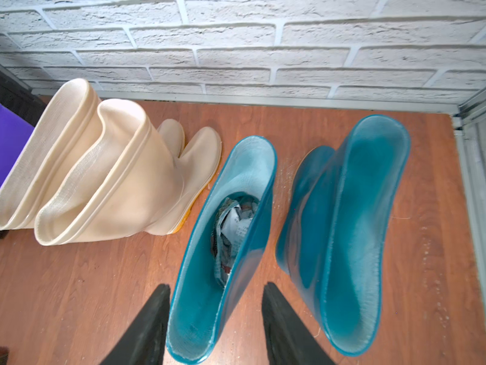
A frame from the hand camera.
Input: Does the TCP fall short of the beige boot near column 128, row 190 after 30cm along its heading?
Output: no
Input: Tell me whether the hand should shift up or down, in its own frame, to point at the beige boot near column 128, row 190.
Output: down
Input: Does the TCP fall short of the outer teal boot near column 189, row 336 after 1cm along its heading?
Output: yes
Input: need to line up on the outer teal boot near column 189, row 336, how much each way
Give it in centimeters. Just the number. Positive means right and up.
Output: -2.3, -9.1
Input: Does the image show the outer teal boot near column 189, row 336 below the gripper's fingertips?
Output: yes
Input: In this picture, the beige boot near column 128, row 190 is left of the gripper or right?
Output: left
